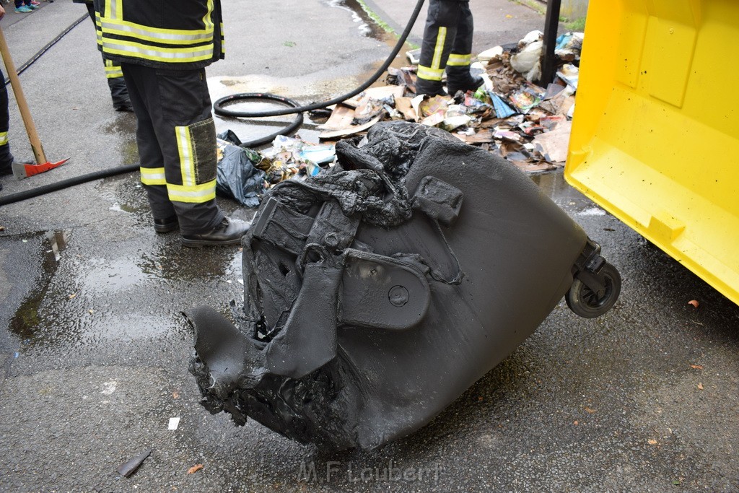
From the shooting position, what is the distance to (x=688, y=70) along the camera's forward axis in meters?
2.18

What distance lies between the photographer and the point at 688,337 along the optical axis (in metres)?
2.31

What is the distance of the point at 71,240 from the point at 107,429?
156 cm

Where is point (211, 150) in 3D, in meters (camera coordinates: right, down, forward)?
(-0.80, -0.49, 3.08)

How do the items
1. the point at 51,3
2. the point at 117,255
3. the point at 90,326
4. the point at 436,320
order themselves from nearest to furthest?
the point at 436,320
the point at 90,326
the point at 117,255
the point at 51,3

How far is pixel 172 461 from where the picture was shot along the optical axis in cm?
193

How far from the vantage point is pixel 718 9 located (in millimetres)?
2010

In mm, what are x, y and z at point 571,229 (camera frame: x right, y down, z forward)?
(606, -50, 1826)

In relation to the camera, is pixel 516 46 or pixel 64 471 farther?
pixel 516 46

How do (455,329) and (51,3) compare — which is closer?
(455,329)

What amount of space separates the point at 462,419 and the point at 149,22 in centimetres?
214

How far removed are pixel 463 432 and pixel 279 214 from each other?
3.03 feet

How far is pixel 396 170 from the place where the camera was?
1.88 metres

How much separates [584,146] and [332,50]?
14.7ft

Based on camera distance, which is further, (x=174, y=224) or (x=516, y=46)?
(x=516, y=46)

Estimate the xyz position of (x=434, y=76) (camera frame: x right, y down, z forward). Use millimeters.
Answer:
(506, -1315, 4715)

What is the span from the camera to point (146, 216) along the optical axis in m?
3.53

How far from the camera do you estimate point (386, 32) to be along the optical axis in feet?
24.2

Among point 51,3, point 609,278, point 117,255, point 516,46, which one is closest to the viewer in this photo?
point 609,278

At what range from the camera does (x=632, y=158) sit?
2.57 meters

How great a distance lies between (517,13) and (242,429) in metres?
6.90

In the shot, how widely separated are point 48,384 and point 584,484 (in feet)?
6.31

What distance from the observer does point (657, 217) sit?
2.34 meters
